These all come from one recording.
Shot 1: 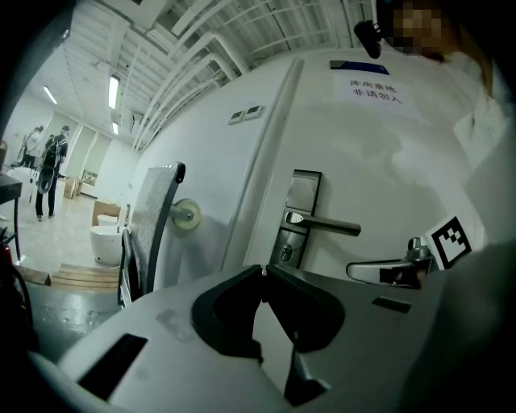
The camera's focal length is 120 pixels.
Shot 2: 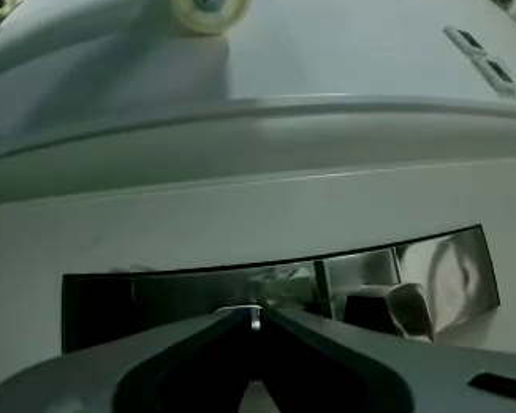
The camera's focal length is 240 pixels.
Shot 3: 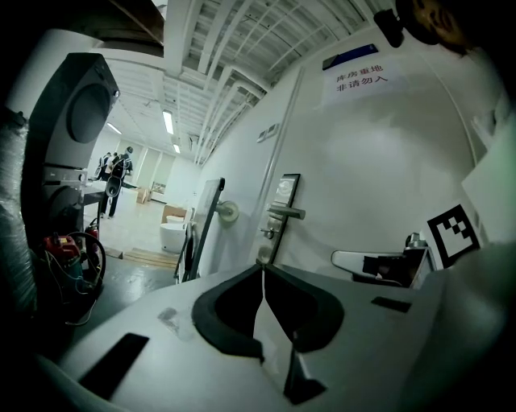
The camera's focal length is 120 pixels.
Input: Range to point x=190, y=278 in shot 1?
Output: 45.0 centimetres
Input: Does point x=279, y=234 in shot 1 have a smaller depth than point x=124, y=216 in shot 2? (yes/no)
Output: no
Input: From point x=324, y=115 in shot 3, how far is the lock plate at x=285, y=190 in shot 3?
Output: 30.0 centimetres
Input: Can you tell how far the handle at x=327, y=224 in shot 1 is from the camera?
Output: 18.3 centimetres
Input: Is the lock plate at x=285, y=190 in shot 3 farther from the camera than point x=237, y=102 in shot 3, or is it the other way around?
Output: point x=237, y=102 in shot 3
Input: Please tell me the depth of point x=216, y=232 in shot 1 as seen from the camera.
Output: 43.8 centimetres
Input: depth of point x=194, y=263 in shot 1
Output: 45.8 centimetres
